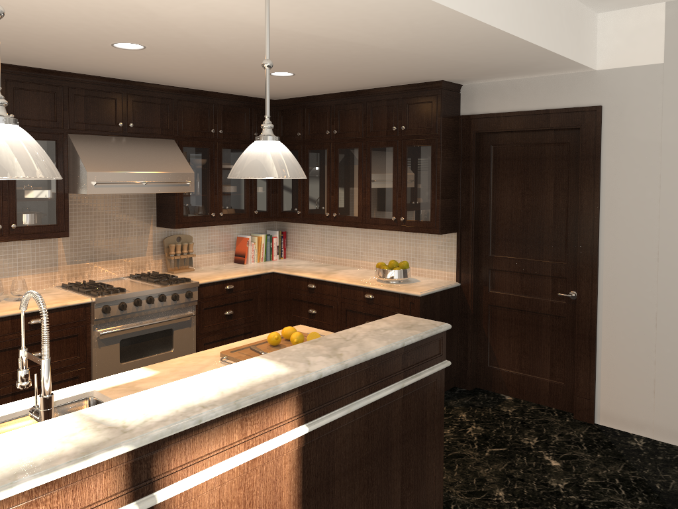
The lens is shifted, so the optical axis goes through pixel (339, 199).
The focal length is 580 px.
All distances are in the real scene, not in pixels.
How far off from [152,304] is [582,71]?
12.2ft

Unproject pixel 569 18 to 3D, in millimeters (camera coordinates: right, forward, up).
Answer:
(1498, 3805, 1173)

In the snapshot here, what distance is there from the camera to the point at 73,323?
422 centimetres

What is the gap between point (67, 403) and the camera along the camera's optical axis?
95.3 inches

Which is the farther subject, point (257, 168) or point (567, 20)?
point (567, 20)

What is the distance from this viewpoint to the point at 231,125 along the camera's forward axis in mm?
5632

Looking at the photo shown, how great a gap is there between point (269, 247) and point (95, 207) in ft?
6.16

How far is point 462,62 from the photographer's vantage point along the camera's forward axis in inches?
157

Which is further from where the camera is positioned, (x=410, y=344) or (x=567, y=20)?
(x=567, y=20)

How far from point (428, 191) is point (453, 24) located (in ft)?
6.75

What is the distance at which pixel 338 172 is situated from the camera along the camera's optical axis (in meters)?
5.50

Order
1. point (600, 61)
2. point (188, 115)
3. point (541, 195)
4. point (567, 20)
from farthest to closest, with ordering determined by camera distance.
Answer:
point (188, 115) > point (541, 195) > point (600, 61) > point (567, 20)

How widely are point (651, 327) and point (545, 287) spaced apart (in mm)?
809

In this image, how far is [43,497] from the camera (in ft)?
4.75

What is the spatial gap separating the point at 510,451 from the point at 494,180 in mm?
2092

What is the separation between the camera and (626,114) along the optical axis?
4121 mm

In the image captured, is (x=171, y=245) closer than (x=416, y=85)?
No

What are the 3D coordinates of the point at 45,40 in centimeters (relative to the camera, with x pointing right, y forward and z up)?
(-169, 337, 92)

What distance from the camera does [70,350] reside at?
166 inches

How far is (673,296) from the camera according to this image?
3.96m

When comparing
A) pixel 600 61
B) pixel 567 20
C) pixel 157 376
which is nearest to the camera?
pixel 157 376

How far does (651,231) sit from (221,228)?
12.7 feet

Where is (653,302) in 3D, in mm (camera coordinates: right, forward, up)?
(2173, 4043, -714)
